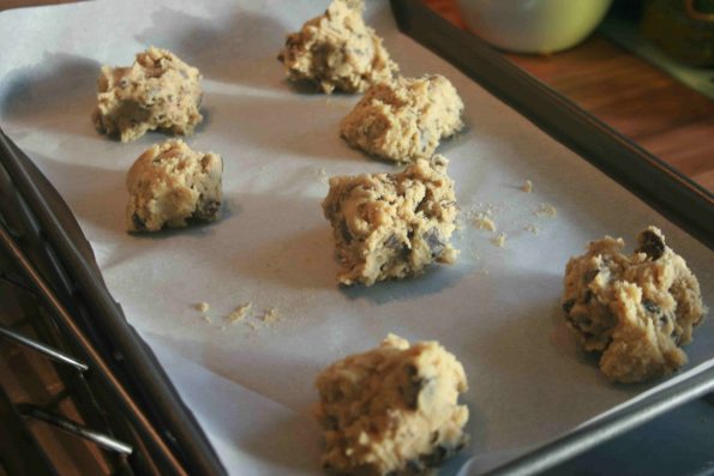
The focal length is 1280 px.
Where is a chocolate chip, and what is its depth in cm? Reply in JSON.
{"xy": [413, 387], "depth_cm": 44.6}
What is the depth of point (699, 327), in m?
0.520
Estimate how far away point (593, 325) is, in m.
0.507
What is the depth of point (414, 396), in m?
0.446
